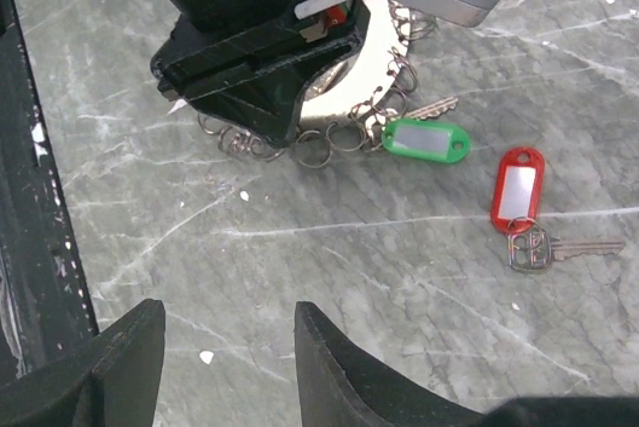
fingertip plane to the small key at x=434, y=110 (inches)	7
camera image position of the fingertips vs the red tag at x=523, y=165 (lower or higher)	lower
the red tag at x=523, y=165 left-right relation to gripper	right
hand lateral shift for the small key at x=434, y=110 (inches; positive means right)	+5
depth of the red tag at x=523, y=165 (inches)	11
